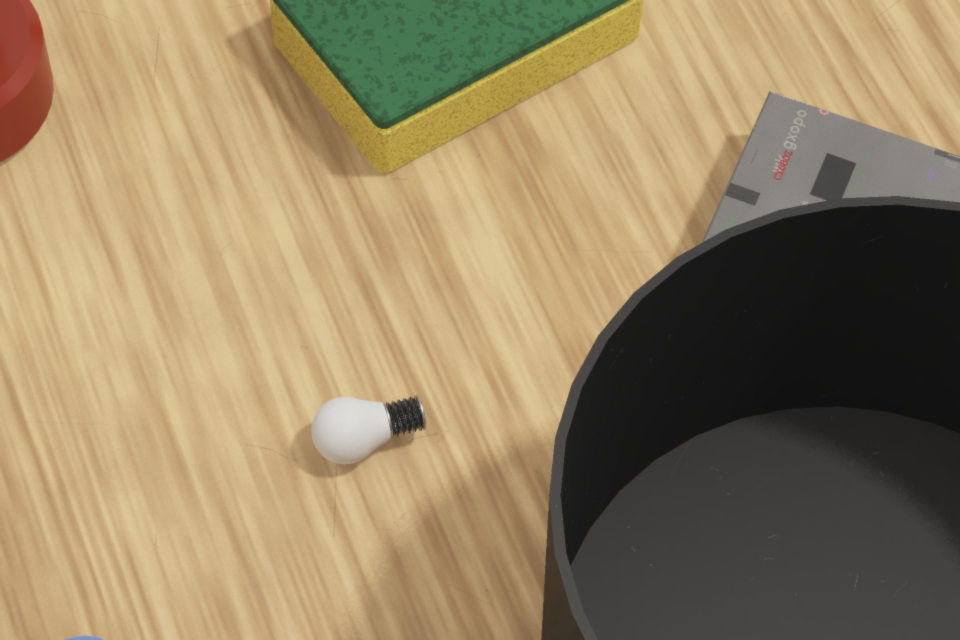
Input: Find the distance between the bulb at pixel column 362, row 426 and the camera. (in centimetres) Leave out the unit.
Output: 72.4
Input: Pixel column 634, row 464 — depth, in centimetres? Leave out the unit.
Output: 72.5
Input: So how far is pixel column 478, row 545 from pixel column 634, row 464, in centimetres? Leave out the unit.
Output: 5.6
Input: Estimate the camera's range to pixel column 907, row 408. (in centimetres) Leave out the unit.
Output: 74.5
